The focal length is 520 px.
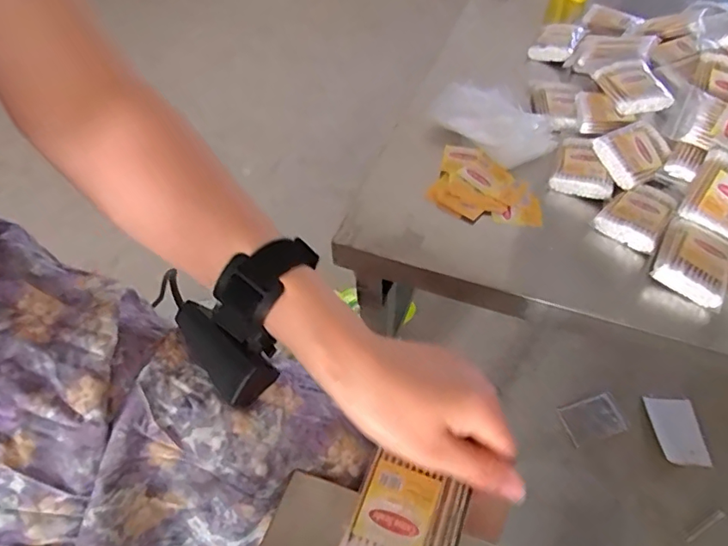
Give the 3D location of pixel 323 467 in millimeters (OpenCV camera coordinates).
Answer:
(-24, 119, 322)

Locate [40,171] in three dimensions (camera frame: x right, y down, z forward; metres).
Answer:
(-0.856, -0.271, 1.431)

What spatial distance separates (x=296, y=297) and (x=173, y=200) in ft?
0.29

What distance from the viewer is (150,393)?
311mm

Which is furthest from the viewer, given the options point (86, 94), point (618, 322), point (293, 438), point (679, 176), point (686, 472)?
point (686, 472)

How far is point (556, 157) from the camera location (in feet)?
1.68

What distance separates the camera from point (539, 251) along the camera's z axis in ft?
1.47

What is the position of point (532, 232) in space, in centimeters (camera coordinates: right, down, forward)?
(15.2, -3.6, 46.1)

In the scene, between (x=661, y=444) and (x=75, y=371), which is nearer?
(x=75, y=371)

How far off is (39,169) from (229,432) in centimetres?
140.9

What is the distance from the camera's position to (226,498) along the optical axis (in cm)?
32.2

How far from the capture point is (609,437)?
824 mm

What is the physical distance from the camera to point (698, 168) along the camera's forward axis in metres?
0.46

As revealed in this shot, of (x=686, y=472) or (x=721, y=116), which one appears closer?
(x=721, y=116)

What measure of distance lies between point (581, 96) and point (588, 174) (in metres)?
0.12

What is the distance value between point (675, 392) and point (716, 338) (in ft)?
1.76

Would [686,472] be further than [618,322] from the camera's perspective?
Yes

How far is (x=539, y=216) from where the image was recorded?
474 millimetres

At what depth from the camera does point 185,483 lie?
319 millimetres

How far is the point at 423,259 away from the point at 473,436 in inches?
7.13

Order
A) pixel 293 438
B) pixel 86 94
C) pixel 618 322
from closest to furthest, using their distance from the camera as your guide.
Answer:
pixel 86 94, pixel 293 438, pixel 618 322

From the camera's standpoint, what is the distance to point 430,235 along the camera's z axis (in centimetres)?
45.7

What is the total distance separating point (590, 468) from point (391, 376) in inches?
25.49
